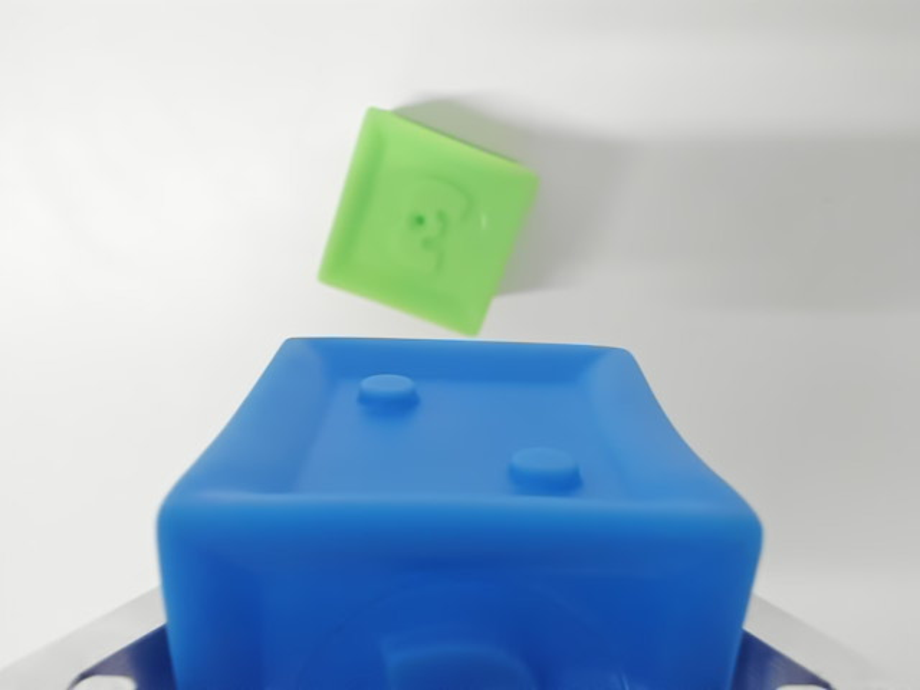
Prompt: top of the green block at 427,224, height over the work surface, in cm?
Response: 5.2

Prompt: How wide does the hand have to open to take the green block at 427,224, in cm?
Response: 5.4

